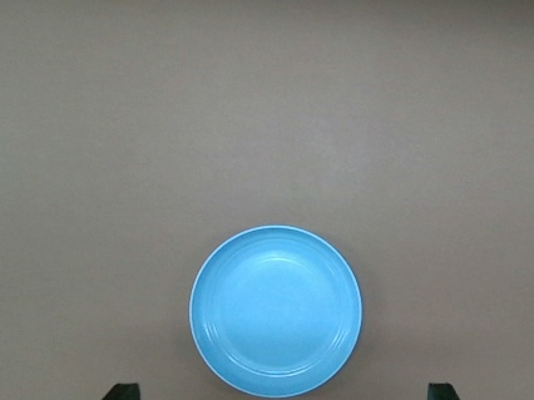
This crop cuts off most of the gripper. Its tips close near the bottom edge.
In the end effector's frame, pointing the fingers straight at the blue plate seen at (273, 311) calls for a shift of 1.6 inches left and 3.7 inches down.
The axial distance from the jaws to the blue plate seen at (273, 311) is 15.9 inches.
